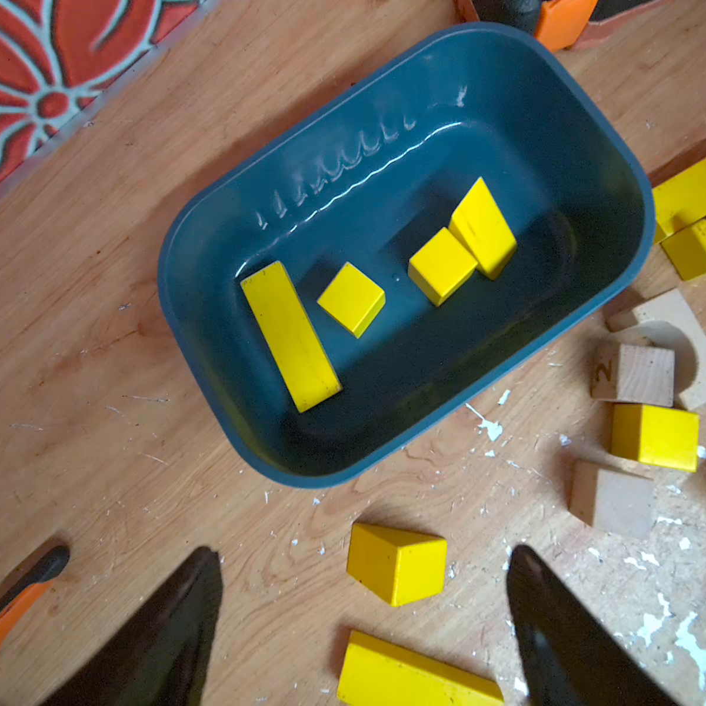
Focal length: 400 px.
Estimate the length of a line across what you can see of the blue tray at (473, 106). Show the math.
Actual size ≈ 24.4 cm
Opposite edges: (200, 388), (599, 112)
Apparent size = √((599 - 200)² + (388 - 112)²) = 485 px
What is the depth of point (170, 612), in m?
0.076
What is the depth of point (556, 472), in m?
0.243
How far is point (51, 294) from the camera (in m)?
0.288
